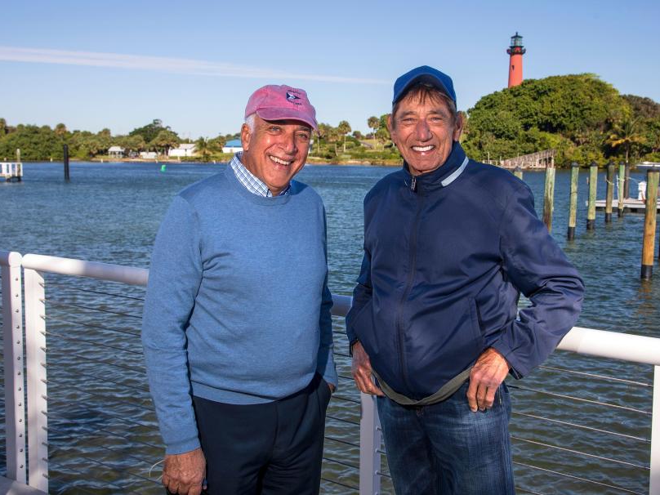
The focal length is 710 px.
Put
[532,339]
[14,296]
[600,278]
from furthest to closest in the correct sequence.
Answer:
[600,278] → [14,296] → [532,339]

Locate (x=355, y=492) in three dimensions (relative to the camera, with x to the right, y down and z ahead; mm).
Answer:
(235, 2238, 6471)

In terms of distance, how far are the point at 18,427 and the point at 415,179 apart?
2462 millimetres

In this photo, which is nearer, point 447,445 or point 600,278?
point 447,445

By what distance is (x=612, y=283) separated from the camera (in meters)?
17.4

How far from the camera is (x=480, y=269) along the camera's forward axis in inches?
82.8

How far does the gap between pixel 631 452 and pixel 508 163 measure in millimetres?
66458

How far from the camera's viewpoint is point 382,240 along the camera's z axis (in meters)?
2.31

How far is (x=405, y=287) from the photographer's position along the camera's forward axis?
2.19 metres

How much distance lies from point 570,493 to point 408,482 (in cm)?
509

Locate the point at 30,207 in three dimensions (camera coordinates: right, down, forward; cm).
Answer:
(-1641, -217, 3863)

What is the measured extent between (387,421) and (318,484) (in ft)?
1.36

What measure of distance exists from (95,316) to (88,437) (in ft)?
16.5

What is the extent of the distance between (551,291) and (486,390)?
1.13 ft

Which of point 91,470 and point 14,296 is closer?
point 14,296

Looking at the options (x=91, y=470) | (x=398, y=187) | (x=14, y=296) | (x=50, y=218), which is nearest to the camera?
(x=398, y=187)

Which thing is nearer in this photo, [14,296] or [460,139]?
[460,139]

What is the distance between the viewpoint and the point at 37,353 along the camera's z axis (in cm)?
343

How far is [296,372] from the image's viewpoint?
235 cm

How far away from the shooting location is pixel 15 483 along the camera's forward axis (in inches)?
135

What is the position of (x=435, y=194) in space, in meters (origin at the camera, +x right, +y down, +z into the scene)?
(0.33, -0.16, 2.22)

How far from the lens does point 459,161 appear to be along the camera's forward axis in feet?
7.25

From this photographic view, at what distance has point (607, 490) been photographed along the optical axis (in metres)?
6.85
